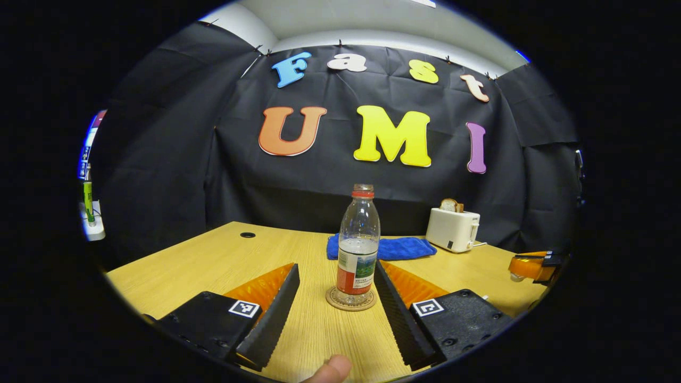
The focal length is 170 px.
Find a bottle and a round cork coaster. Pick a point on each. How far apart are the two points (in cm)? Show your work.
Bottle: pixel (360, 225), depth ≈ 19.9 cm
Round cork coaster: pixel (370, 302), depth ≈ 21.6 cm
Difference across the image ≈ 15.8 cm
Depth difference = 21.6 − 19.9 = 1.7 cm
Straight-line distance = √(difference across the image² + depth difference²) = √(15.8² + 1.7²) = 15.9 cm
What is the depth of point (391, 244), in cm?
45.7
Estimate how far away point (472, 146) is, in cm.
59.6
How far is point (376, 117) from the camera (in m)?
0.631
